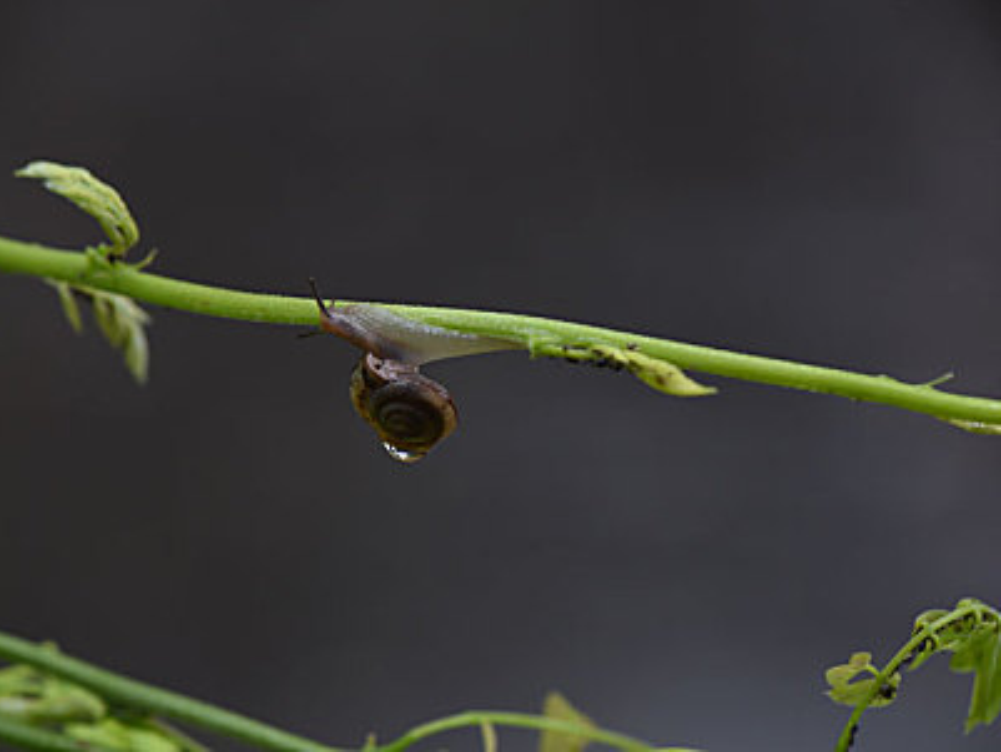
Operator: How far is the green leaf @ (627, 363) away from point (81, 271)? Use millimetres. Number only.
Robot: 54
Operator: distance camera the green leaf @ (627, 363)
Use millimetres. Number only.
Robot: 169
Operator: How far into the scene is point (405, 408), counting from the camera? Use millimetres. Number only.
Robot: 192
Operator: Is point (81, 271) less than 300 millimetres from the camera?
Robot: yes
